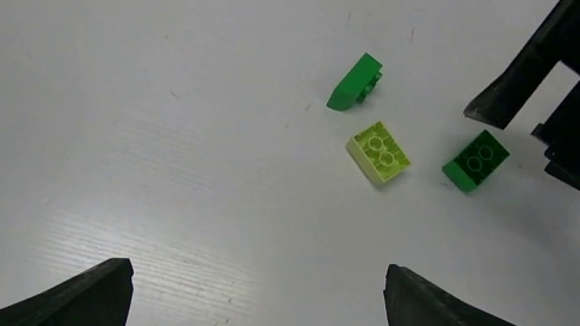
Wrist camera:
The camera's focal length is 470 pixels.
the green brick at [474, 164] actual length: 5 cm
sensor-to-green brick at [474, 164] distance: 41 cm
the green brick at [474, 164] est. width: 3 cm
